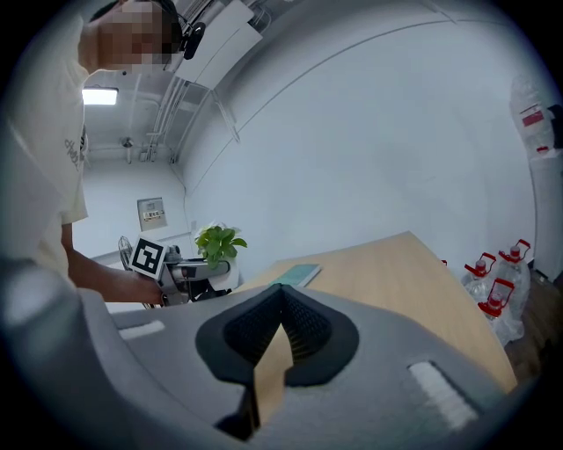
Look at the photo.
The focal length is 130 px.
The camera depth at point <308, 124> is 818 millimeters.
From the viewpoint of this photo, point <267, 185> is 1111 millimeters away.
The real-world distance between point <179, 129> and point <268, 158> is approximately 2067 millimeters.
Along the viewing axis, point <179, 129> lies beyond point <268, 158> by 620 millimeters.
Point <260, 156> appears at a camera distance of 1097 millimeters.
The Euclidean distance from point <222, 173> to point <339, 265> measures 1522 millimeters.
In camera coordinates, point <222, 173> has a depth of 1448 millimeters.
